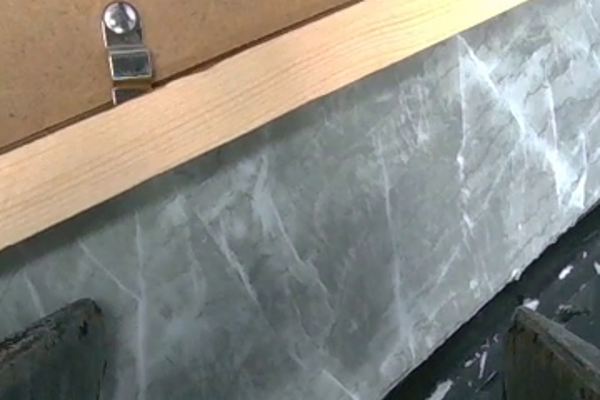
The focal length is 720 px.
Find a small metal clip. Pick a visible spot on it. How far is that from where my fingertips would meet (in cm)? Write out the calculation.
Where the fingertips would meet: pixel (301, 317), depth: about 14.9 cm
Small metal clip: pixel (129, 57), depth: about 13.8 cm
Forward = object depth - fingertip depth = 13.8 - 14.9 = -1.1 cm
Right of the fingertips: about -3.3 cm
Down from the fingertips: about -5.1 cm
Straight-line distance = sqrt(forward^2 + right^2 + down^2) = sqrt((-1.1)^2 + (-3.3)^2 + (-5.1)^2) = 6.2 cm
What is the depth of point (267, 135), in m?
0.17
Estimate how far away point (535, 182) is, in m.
0.21
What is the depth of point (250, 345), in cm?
17.1
